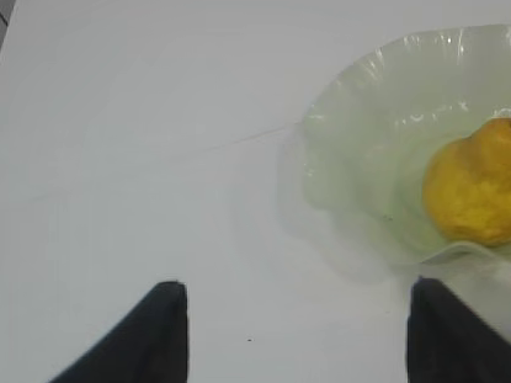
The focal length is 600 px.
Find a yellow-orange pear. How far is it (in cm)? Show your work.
Location: (488, 187)
Edges: (465, 138), (510, 243)
Size in pixels = √((510 − 465)² + (243 − 138)²) = 114 px
Actual size ≈ 6.8 cm
Depth = focal length × actual size / size in pixels = 600 × 6.8 / 114 = 35.8 cm
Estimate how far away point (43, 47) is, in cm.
70.8
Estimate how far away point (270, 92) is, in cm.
55.4
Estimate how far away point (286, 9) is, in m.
0.644
